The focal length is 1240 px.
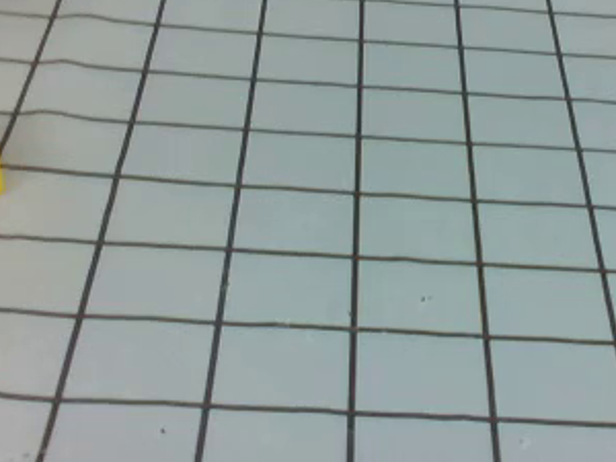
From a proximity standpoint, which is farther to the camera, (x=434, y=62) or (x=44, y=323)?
(x=434, y=62)

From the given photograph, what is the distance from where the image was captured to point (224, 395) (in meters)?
0.434

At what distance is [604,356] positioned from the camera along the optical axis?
0.456 meters

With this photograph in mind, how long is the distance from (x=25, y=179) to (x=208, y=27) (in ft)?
0.472

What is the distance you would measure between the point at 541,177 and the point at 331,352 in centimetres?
14.8

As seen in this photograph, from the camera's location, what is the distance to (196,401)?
1.414ft

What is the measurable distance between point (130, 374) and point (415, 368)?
10.1 cm

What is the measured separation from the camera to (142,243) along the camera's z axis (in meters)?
0.497

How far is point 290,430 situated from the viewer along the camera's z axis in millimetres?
422

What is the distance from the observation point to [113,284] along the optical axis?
0.477 m

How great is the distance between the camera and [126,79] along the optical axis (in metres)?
0.589

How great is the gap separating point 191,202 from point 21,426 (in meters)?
0.133

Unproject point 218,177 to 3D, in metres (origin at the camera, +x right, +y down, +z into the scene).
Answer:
(-0.038, -0.023, 0.532)

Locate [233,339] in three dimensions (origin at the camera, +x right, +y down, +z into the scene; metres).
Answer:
(-0.027, 0.040, 0.455)

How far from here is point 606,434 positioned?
42.6cm

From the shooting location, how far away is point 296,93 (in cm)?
58.5

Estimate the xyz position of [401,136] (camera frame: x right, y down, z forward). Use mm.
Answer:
(42, -43, 563)

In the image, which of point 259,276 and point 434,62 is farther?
point 434,62

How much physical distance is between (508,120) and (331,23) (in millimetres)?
113

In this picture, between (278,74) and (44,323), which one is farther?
(278,74)

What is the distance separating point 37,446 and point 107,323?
0.061 metres
